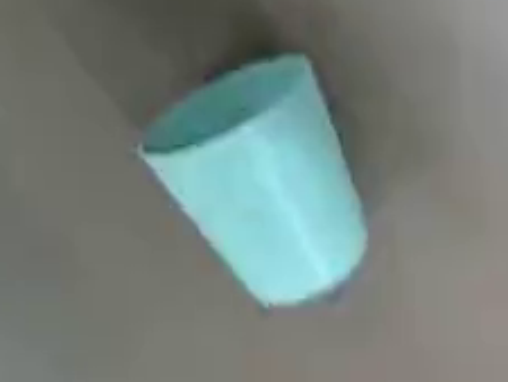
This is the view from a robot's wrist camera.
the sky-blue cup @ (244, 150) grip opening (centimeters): 6
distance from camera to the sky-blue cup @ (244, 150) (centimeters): 32
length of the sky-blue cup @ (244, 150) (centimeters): 10
